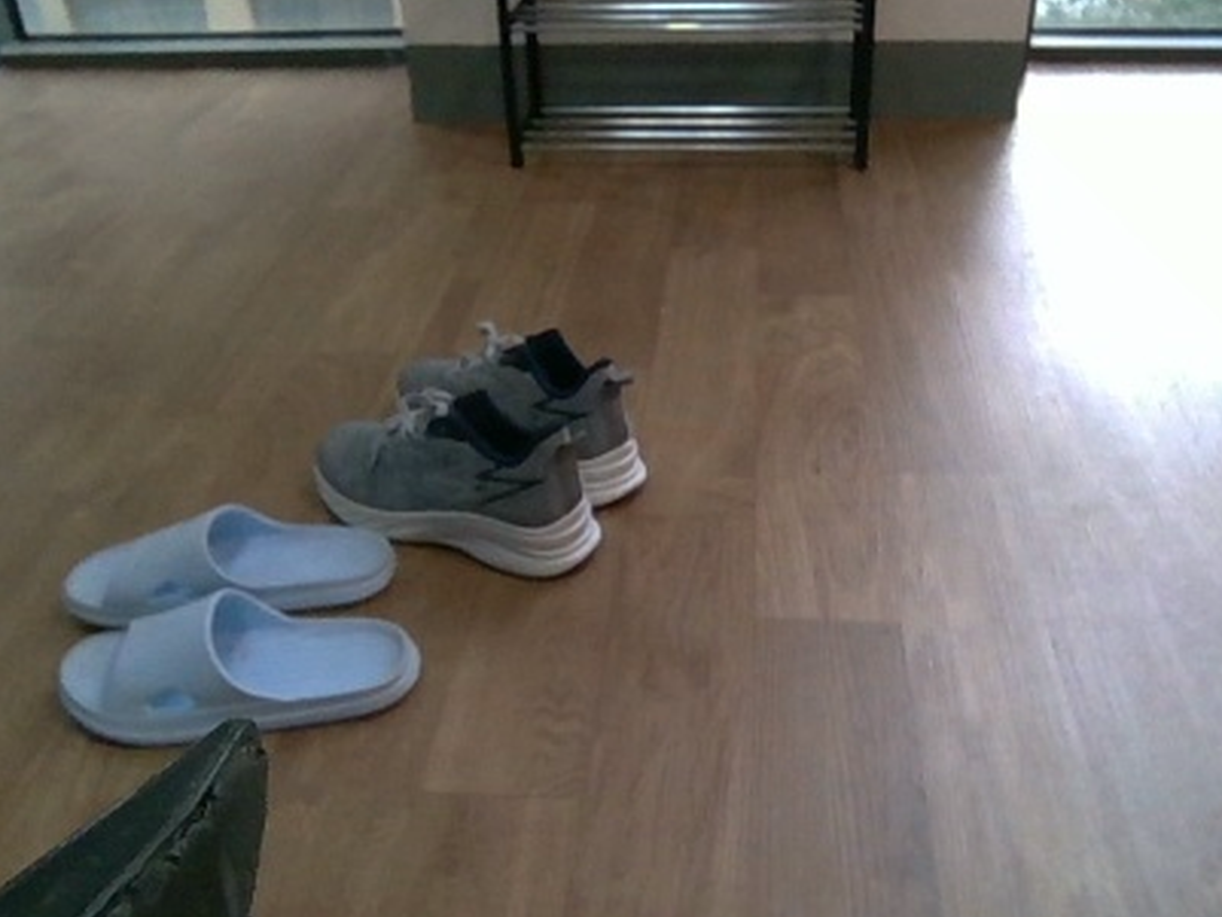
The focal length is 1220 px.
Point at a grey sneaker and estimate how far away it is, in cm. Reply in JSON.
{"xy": [449, 476], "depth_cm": 94.5}
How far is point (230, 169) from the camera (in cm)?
172.6
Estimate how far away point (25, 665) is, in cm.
84.9
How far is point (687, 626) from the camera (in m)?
0.88
